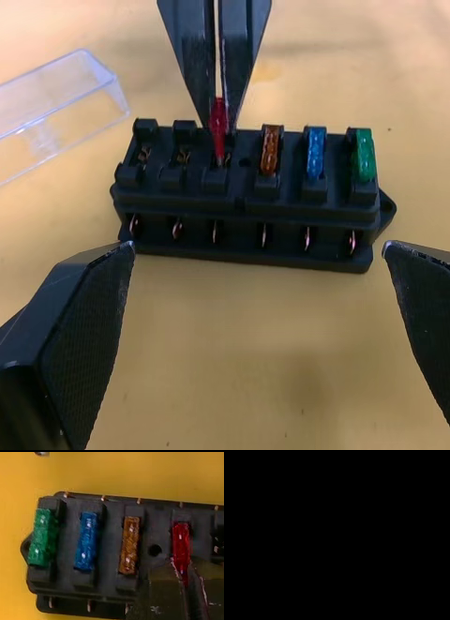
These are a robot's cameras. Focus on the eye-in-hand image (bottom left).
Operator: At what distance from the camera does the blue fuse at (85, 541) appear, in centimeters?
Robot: approx. 11.6 cm
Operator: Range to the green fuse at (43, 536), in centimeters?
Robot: approx. 11.6 cm
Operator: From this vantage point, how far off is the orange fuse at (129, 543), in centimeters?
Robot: approx. 11.7 cm
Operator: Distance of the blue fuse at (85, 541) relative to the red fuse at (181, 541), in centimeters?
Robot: approx. 3.5 cm
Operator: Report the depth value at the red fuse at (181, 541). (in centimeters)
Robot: approx. 11.2 cm
